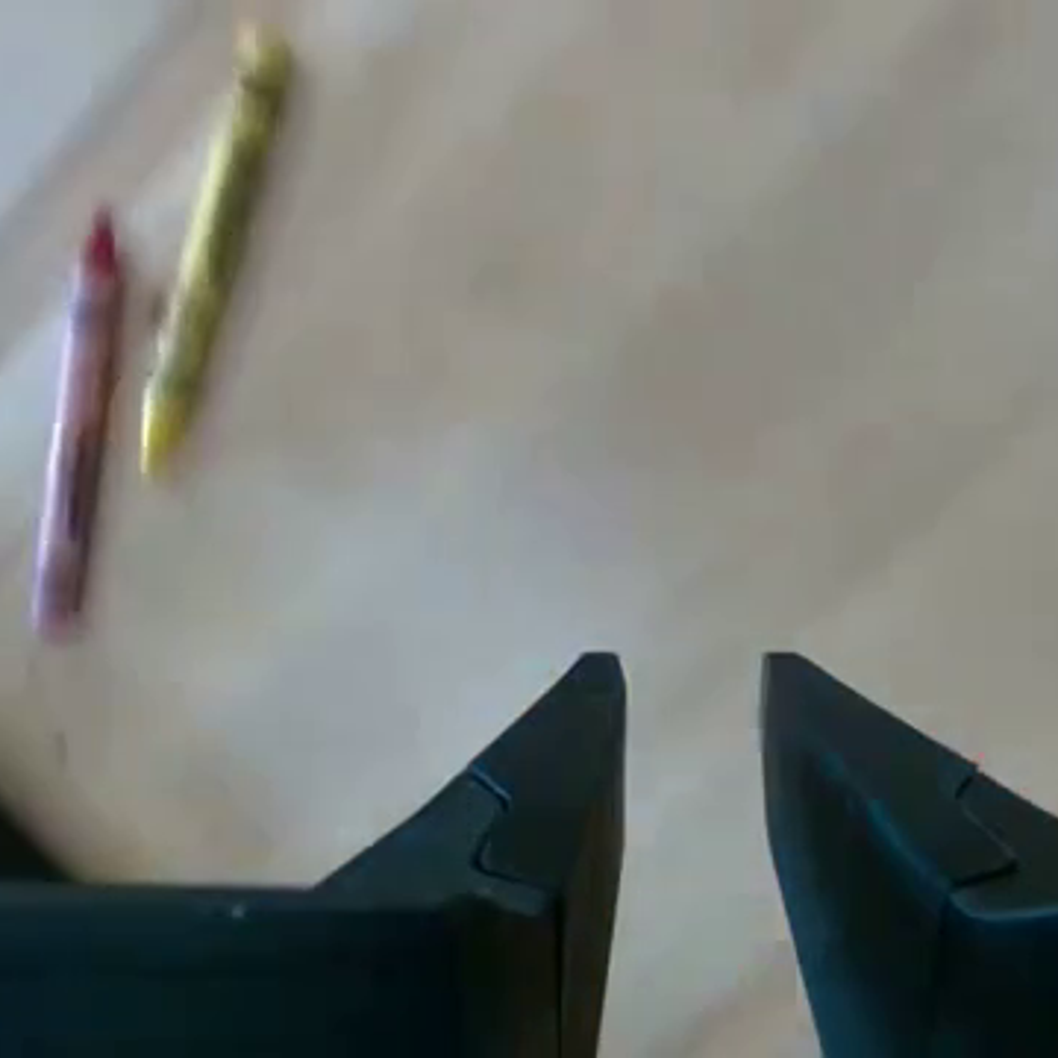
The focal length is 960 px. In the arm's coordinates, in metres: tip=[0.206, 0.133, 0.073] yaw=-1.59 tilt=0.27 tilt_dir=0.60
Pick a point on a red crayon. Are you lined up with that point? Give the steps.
Red crayon: at (77, 418)
Spot straight below the gripper: (734, 577)
Gap right in the image ≈ -0.143 m
Gap up in the image ≈ 0.032 m
Image right, in the arm's axes = (cos(yaw), sin(yaw)) = (cos(-1.59), sin(-1.59)) = (-0.019, -1.000)
Image up, in the arm's axes = (-sin(yaw), cos(yaw)) = (1.000, -0.019)
Move = gap right × image right + gap up × image up = -0.143 × (-0.019, -1.000) + 0.032 × (1.000, -0.019) = (0.035, 0.142) m
New position = tip + move = (0.206, 0.133) + (0.035, 0.142) = (0.241, 0.275) m
Length of the move = √(0.035² + 0.142²) = 0.146 m
Lined up (within 0.02 m)? 0.146 ≥ 0.02, so no
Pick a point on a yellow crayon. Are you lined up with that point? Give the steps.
Yellow crayon: at (213, 251)
Spot straight below the gripper: (734, 577)
Gap right in the image ≈ -0.107 m
Gap up in the image ≈ 0.066 m
Image right, in the arm's axes = (cos(yaw), sin(yaw)) = (cos(-1.59), sin(-1.59)) = (-0.019, -1.000)
Image up, in the arm's axes = (-sin(yaw), cos(yaw)) = (1.000, -0.019)
Move = gap right × image right + gap up × image up = -0.107 × (-0.019, -1.000) + 0.066 × (1.000, -0.019) = (0.068, 0.106) m
New position = tip + move = (0.206, 0.133) + (0.068, 0.106) = (0.274, 0.239) m
Length of the move = √(0.068² + 0.106²) = 0.126 m
Lined up (within 0.02 m)? 0.126 ≥ 0.02, so no
